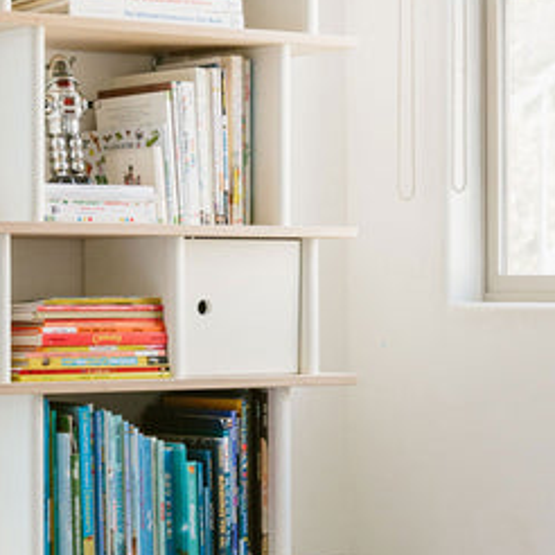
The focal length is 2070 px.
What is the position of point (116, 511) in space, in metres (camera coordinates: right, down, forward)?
(-0.26, 0.38, 3.37)

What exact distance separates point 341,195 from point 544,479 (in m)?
0.78

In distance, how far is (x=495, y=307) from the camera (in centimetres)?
363

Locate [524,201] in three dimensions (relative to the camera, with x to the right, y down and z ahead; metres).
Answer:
(0.45, -0.14, 3.74)

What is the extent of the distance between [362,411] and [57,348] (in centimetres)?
84

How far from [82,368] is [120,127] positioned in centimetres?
46

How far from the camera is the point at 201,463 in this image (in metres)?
3.50

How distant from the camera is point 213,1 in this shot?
352 cm

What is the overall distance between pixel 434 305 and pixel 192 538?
67 centimetres

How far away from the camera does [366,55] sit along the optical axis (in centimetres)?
397

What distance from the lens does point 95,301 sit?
11.0 feet

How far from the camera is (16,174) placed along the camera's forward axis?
3314 millimetres

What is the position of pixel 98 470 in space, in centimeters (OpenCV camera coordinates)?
(-29, 31, 335)

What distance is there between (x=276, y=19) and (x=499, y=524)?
38.5 inches

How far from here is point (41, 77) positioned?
3.27 m

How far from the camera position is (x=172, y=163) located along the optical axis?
11.4 ft

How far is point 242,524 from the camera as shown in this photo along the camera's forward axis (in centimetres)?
351

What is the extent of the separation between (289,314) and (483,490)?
48cm
